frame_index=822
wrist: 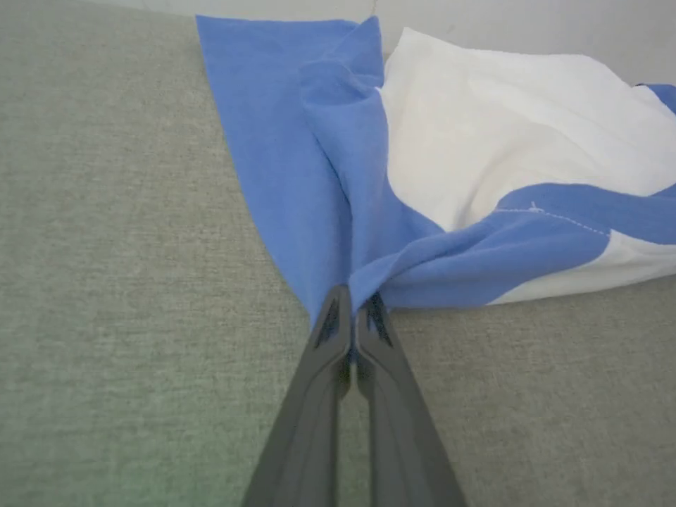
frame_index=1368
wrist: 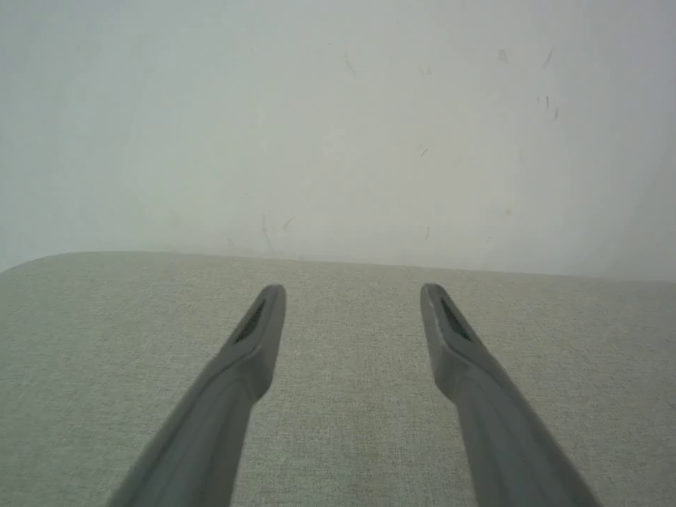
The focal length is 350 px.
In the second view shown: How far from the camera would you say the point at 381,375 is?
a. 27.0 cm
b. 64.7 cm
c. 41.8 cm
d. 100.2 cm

a

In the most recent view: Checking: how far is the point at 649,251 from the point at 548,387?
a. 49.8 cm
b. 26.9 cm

a

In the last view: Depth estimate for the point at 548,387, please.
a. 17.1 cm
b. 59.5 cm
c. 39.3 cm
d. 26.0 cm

d

